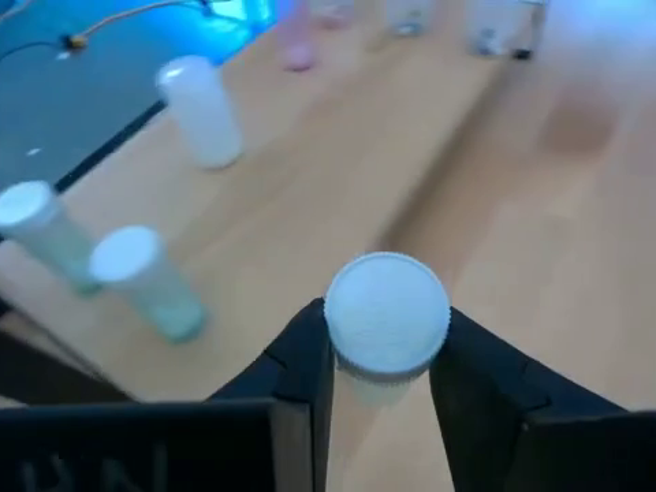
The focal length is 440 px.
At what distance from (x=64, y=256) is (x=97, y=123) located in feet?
6.348

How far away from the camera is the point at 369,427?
22.5cm

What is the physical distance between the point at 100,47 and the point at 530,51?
8.028 feet

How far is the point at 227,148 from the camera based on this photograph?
0.281 meters

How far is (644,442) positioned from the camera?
0.035 m

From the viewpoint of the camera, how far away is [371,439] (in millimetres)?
222

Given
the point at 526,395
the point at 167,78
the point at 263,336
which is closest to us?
the point at 526,395

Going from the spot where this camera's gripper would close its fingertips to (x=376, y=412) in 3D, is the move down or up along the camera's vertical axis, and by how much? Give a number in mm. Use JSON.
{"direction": "down", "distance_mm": 67}

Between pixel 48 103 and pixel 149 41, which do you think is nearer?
pixel 48 103

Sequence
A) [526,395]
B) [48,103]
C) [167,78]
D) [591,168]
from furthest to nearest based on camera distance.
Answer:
[48,103] > [591,168] > [167,78] > [526,395]

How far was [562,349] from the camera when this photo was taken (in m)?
0.235

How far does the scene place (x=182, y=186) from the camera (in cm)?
28.1

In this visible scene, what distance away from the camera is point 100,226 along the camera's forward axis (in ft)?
0.883

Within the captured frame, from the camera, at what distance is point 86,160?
1.752 m

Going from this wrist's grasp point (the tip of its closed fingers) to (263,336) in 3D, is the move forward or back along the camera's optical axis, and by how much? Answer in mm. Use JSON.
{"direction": "forward", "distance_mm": 105}

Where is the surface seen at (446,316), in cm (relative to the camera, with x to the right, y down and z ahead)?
(2.4, 1.5, 9.0)

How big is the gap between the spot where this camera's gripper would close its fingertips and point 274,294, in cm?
12.6

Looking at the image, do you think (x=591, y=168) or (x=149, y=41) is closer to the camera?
(x=591, y=168)

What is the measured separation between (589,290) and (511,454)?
0.761 feet

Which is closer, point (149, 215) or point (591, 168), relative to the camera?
point (149, 215)

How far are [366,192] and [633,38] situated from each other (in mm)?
323

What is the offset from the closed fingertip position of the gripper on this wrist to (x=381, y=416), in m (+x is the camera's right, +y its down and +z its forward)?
(0.013, 0.069, 0.119)

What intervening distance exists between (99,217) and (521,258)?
26.1 cm

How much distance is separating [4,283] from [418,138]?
25.5cm

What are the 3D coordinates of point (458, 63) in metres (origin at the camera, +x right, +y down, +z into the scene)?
(0.096, -0.133, 0.319)

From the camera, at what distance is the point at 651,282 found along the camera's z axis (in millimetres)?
250

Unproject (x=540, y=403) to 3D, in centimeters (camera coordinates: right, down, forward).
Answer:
(2.9, 2.1, 5.8)
